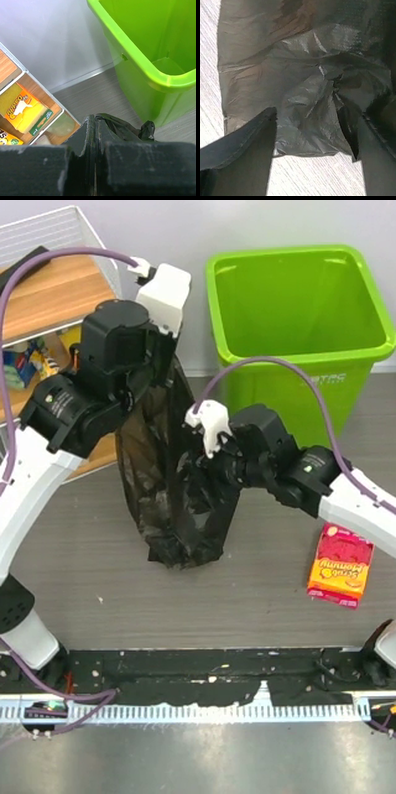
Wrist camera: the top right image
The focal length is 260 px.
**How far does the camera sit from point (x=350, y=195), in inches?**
14.1 in

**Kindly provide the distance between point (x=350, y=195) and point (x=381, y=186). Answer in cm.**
28.3 cm

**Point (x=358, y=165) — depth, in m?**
0.358 m

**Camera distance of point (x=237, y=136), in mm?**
106 mm

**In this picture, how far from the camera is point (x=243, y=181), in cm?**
9.4 cm

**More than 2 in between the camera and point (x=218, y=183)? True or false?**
true

